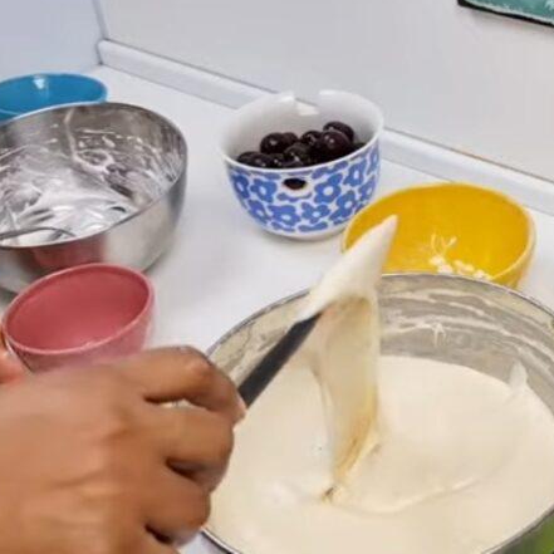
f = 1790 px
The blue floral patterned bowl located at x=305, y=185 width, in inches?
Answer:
Just about 5.2 inches.
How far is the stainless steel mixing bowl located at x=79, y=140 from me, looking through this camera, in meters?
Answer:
1.614 meters or so.
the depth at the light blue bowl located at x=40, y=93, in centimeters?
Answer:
I'd estimate 169.1 centimeters.
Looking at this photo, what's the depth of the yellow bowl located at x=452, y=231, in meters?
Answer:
I'd say 1.545 meters.
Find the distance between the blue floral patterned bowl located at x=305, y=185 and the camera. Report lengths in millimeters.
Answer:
Estimated at 1513 millimeters.
